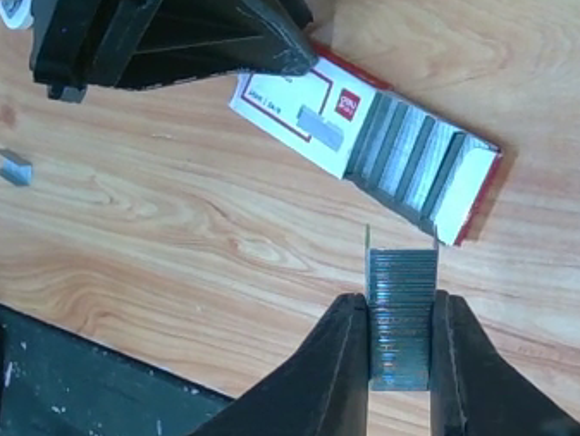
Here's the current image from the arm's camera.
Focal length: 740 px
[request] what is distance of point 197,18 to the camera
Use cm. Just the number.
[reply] 24.7
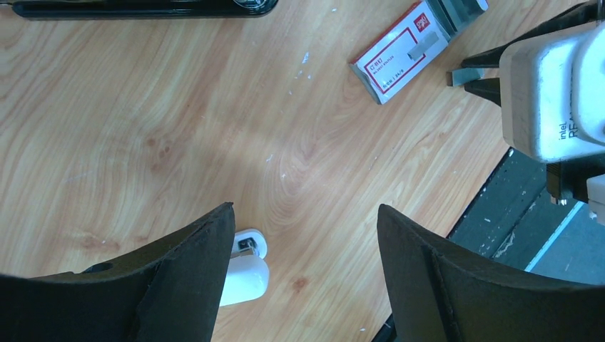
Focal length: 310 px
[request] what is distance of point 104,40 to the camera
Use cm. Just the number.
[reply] 19.1
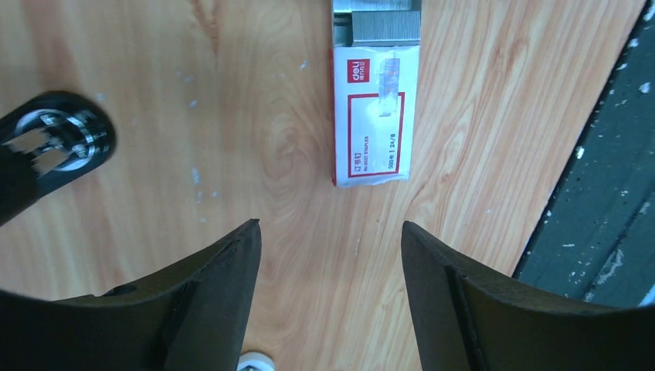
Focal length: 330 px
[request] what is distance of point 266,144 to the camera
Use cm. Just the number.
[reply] 16.9
